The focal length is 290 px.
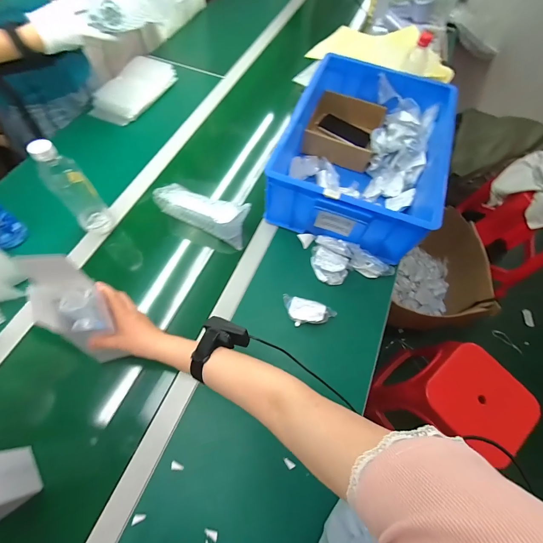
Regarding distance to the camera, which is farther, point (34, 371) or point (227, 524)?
point (34, 371)

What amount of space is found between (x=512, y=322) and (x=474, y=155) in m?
0.84

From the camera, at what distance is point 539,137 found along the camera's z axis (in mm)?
1392

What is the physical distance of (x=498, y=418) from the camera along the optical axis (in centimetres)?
81.3

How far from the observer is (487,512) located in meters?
0.16

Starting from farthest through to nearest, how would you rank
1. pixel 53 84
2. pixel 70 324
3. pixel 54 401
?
pixel 54 401 → pixel 53 84 → pixel 70 324

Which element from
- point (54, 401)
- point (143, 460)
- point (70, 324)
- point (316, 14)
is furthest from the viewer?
point (316, 14)

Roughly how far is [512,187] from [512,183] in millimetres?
19

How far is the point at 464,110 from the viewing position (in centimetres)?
142.9

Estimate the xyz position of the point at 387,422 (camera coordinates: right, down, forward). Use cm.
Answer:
(41.6, 54.1, 102.5)

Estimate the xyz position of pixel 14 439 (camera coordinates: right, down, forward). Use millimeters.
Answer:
(-625, 409, 697)

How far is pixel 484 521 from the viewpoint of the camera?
15.3 cm

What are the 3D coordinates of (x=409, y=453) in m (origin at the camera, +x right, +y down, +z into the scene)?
(0.095, 0.126, 0.198)

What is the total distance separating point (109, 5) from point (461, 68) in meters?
1.41

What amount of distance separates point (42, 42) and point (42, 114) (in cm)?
22.9

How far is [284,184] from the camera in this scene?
56.6 cm

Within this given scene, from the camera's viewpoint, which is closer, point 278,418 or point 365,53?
point 278,418

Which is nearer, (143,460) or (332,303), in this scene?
(143,460)

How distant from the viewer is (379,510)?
187 millimetres

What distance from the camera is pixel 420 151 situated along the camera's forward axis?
0.70 metres

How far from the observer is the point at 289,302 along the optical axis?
59.5cm

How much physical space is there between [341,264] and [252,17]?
128.8 centimetres

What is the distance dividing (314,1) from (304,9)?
7.8 cm
